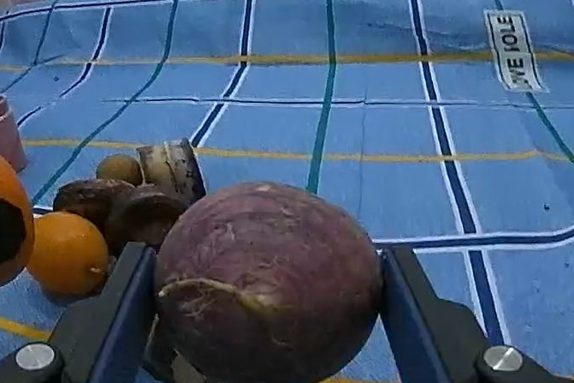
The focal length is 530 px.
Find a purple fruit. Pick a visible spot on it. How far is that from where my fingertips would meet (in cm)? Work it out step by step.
Where the fingertips would meet: pixel (268, 264), depth ≈ 12.9 cm
Purple fruit: pixel (265, 277), depth ≈ 9.3 cm
Ahead = object depth - fingertip depth = 9.3 - 12.9 = -3.6 cm
Right of the fingertips ≈ -0.1 cm
Down from the fingertips ≈ -0.8 cm
Distance = √(ahead² + right² + down²) = √((-3.6)² + (-0.1)² + (-0.8)²) = 3.7 cm
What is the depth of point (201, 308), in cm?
9.2
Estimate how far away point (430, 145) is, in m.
0.299
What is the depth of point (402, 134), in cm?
31.8
